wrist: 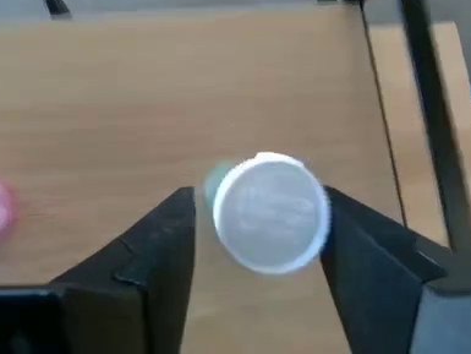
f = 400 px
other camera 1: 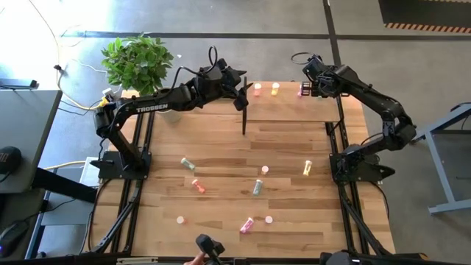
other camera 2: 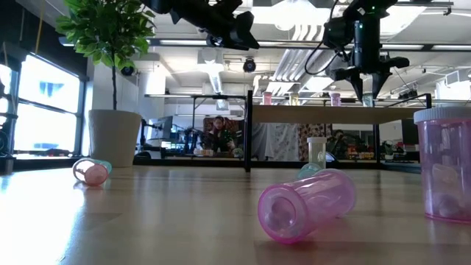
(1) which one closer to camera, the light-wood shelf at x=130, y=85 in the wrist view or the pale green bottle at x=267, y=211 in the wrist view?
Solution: The pale green bottle
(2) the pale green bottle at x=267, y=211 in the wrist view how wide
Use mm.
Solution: About 26 mm
